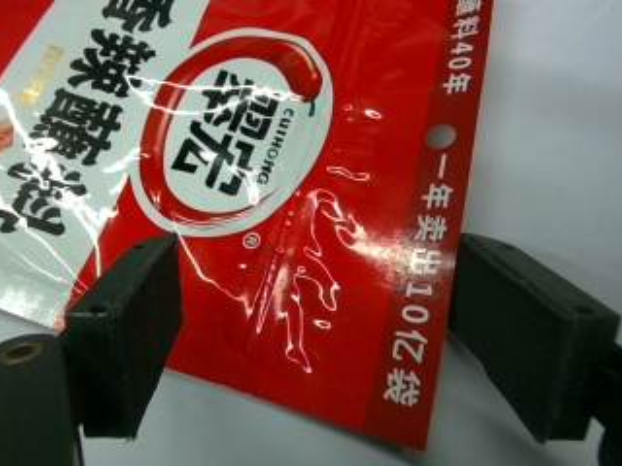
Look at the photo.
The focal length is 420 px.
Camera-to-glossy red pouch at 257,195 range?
About 12.5 cm.

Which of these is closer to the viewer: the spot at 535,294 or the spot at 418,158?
The spot at 535,294 is the nearer one.

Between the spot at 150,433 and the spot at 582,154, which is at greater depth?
It's the spot at 582,154.

